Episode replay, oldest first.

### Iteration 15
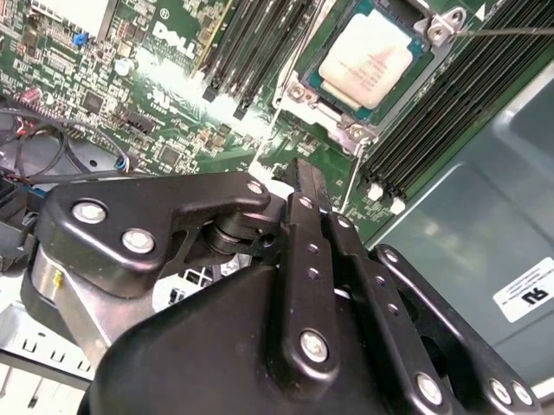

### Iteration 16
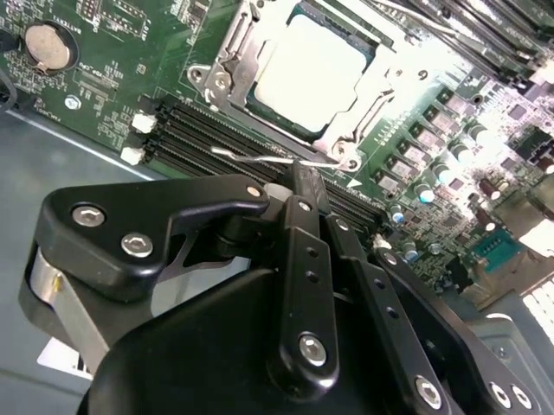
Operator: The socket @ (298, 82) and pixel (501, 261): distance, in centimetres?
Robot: 16.5 cm
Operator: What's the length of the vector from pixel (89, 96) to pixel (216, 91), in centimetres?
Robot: 6.9 cm
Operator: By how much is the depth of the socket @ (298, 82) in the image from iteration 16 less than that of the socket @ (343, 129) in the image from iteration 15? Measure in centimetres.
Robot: 6.0 cm
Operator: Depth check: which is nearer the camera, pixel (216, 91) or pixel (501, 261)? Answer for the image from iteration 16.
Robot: pixel (216, 91)
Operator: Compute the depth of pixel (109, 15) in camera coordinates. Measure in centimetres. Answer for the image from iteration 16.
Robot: 15.7 cm
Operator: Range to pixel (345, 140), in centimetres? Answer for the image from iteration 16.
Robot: 17.9 cm
